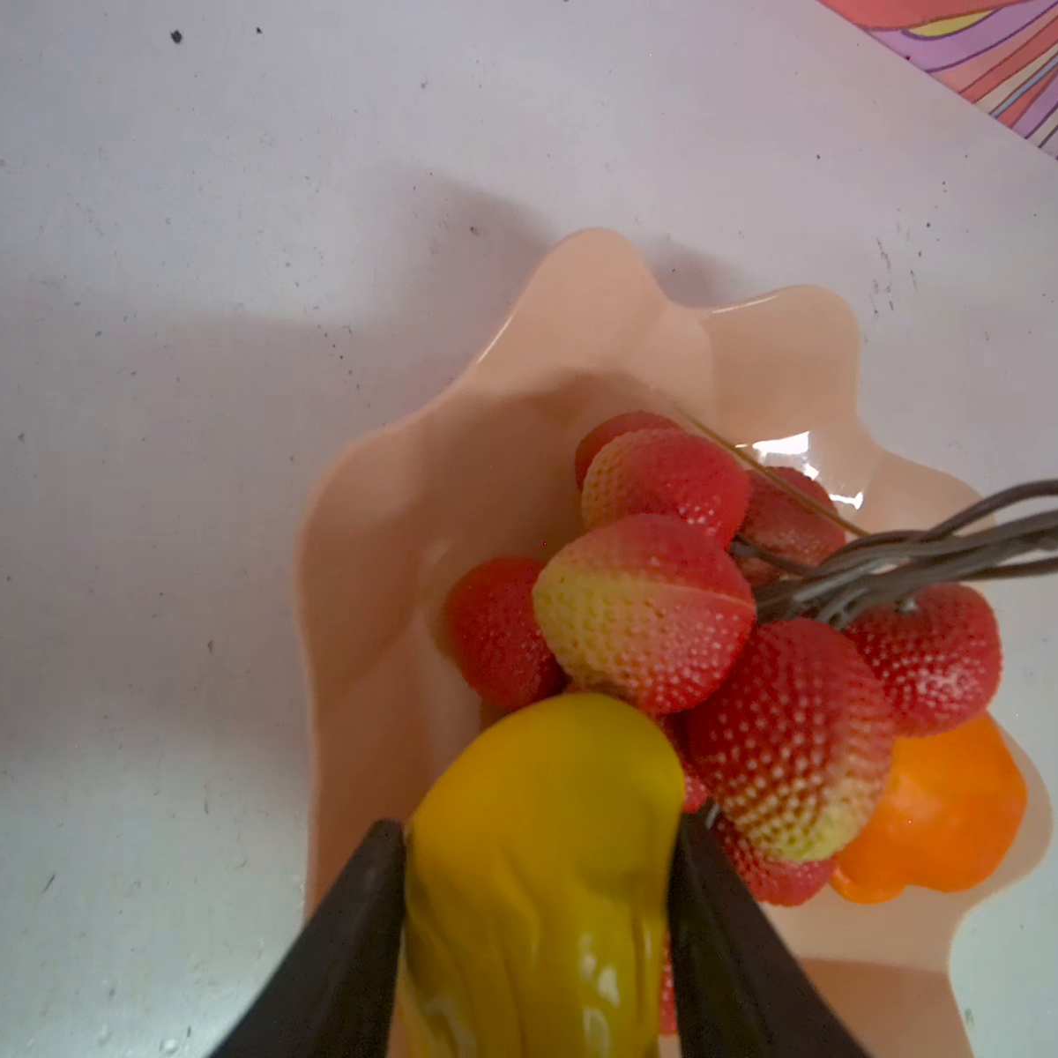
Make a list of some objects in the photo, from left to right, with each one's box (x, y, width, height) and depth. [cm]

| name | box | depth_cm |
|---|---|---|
| red artificial strawberry bunch | [444, 412, 558, 493] | 10.6 |
| orange plastic fruit | [831, 715, 197, 189] | 16.4 |

